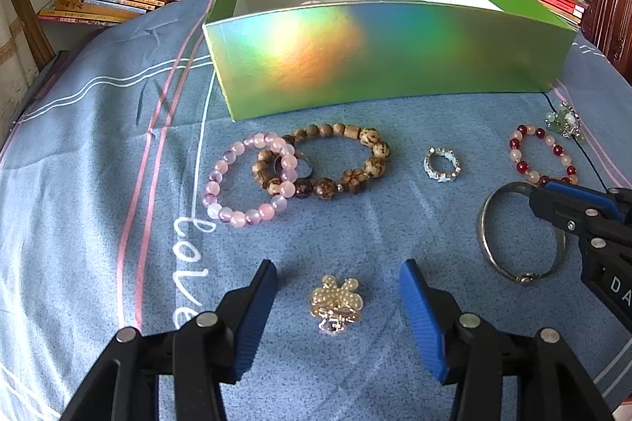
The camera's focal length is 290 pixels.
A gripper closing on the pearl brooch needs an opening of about 2.1 cm.
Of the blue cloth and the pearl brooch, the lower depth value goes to the pearl brooch.
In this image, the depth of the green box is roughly 15.6 cm.
